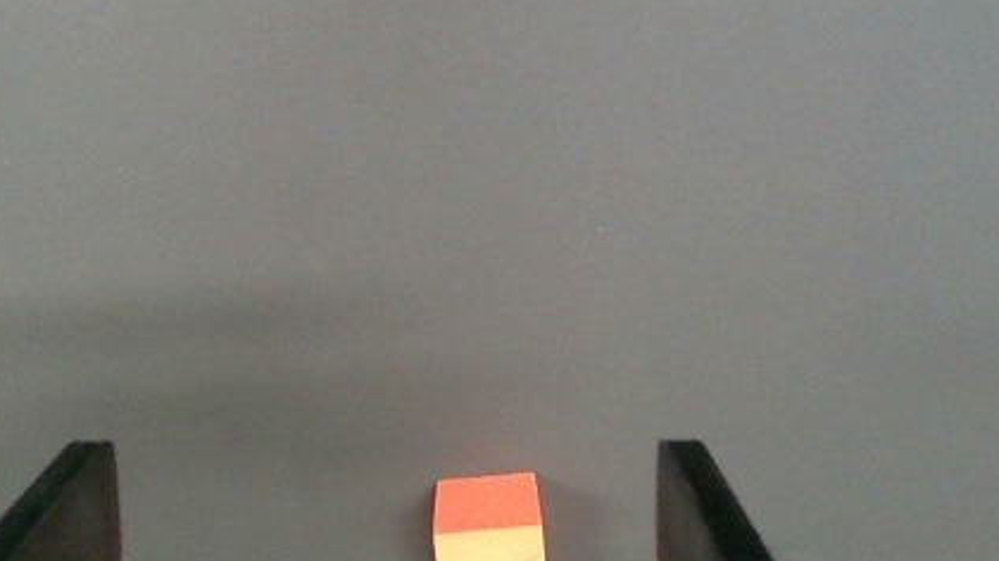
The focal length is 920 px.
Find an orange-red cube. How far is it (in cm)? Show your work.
Pixel: (493, 552)
Endpoints: (433, 560), (544, 550)
Size in the image = sqrt((544 - 433)^2 + (560 - 550)^2) = 111 px
Real size ≈ 6.2 cm
Depth = focal length * real size / size in the image = 920 * 6.2 / 111 = 51.4 cm
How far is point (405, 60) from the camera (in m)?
0.529
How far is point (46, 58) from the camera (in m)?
0.537
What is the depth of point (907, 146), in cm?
52.3
